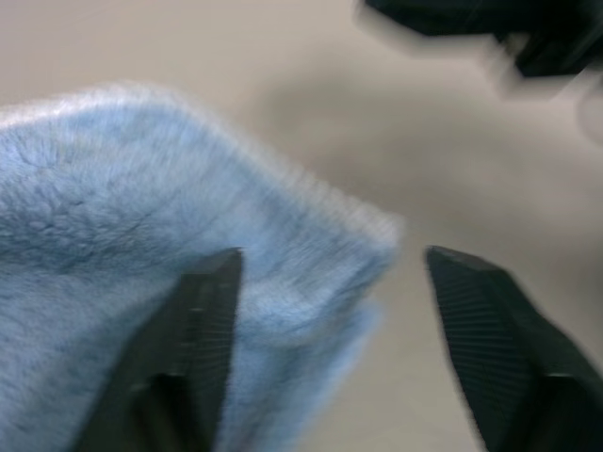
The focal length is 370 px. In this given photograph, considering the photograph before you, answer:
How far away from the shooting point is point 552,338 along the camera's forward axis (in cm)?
6.6

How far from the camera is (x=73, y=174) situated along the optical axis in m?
0.090

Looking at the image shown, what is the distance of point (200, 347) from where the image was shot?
0.065 m

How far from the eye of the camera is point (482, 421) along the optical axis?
0.073m

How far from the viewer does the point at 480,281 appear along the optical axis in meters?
0.078

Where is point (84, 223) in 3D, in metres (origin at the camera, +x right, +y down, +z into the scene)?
(-0.053, -0.001, 0.089)

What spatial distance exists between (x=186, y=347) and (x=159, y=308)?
0.014 m

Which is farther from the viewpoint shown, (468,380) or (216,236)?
(216,236)

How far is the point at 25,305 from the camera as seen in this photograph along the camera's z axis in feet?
0.281

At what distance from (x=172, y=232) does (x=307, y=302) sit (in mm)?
42

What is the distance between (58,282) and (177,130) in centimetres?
5.3

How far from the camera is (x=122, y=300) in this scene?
0.094 m

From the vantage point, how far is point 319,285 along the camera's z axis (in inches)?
4.27

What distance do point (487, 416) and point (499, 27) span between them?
0.133 metres

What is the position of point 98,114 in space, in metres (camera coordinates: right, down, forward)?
(-0.054, -0.030, 0.098)

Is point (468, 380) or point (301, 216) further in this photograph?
point (301, 216)

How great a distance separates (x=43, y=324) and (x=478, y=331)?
97 mm

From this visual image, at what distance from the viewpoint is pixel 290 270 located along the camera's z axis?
109 mm

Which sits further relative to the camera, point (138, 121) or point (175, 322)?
point (138, 121)

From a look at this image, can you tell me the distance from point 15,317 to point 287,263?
0.222 ft

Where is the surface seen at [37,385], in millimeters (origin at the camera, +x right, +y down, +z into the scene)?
(-58, 35, 81)
